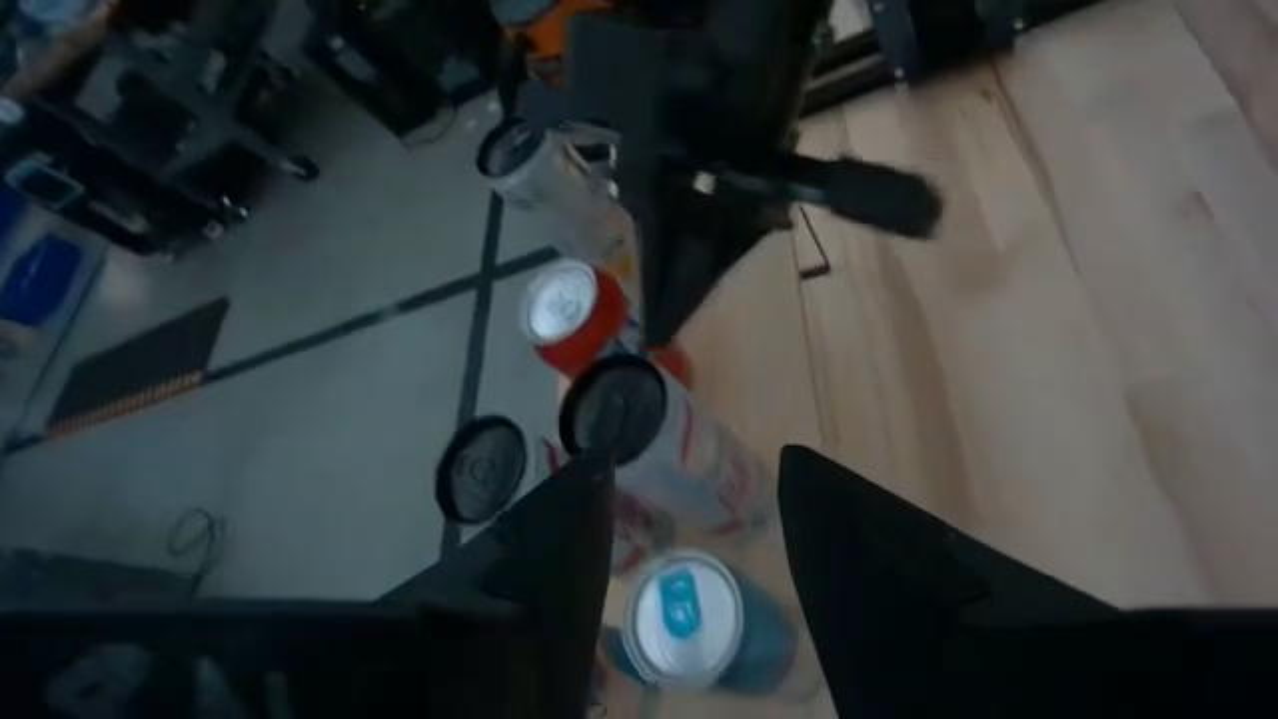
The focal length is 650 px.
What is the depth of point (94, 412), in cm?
340.2
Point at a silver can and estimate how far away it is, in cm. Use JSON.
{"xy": [548, 182], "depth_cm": 40.6}
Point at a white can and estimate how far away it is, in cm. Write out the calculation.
Pixel: (689, 470)
Endpoints: (640, 498), (701, 409)
Span in pixels = sqrt((701 - 640)**2 + (498 - 409)**2) = 108 px
True span ~ 4.6 cm
Distance = focal length * true span / span in pixels = 650 * 4.6 / 108 = 27.7 cm
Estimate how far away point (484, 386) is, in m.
2.037
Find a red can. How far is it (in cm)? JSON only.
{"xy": [580, 322], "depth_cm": 36.1}
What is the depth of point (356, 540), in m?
2.015
